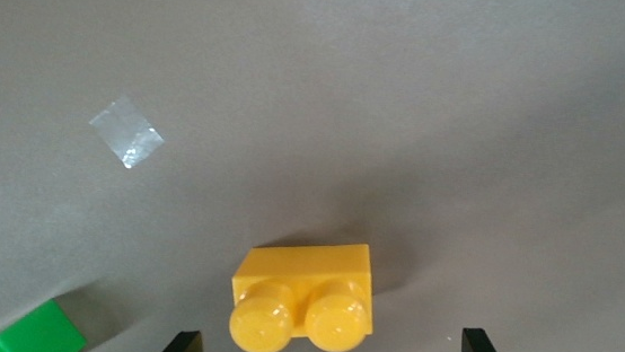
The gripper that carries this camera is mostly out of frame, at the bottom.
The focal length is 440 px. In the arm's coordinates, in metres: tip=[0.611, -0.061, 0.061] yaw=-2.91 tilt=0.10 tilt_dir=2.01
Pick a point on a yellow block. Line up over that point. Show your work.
Yellow block: at (309, 292)
Spot straight below the gripper: (336, 314)
Offset right in the image ≈ -0.013 m
Offset up in the image ≈ 0.002 m
Image right, in the arm's axes = (cos(yaw), sin(yaw)) = (cos(-2.91), sin(-2.91)) = (-0.973, -0.230)
Image up, in the arm's axes = (-sin(yaw), cos(yaw)) = (0.230, -0.973)
Move = offset right · image right + offset up · image up = -0.013 · (-0.973, -0.230) + 0.002 · (0.230, -0.973) = (0.013, 0.001) m
New position = tip + move = (0.611, -0.061) + (0.013, 0.001) = (0.624, -0.060) m
Length of the move = √(0.013² + 0.001²) = 0.013 m
Lined up before moving (within 0.02 m)? 0.013 < 0.02, so yes
